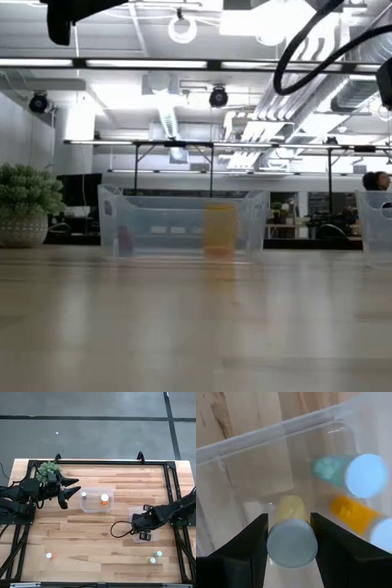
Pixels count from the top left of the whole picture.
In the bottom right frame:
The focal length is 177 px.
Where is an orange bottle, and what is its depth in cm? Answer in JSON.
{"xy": [367, 523], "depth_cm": 11.9}
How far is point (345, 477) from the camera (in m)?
0.10
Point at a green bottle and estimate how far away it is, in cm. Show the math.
Location: (350, 473)
Opposite edges: (349, 456), (351, 495)
Apparent size = √((351 - 349)² + (495 - 456)²) = 39 px
Physical size ≈ 2.3 cm
Distance = focal length × physical size / apparent size = 177 × 2.3 / 39 = 10.4 cm
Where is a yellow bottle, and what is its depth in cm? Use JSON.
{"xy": [291, 539], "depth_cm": 8.4}
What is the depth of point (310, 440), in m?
0.16
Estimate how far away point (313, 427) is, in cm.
15.7
